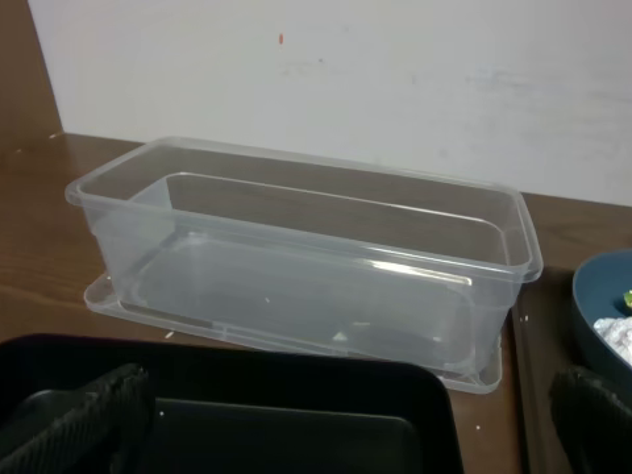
[request] Locate a black tray with one point.
[reply] (258,421)
